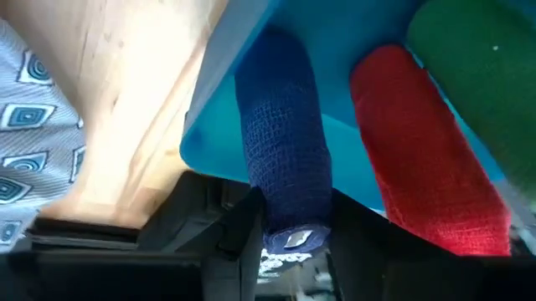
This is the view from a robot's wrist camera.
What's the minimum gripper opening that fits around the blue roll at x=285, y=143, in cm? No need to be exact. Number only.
3
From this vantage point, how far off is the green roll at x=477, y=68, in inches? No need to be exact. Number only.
4
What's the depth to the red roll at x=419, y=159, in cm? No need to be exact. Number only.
12
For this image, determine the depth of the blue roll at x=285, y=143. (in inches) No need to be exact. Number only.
4
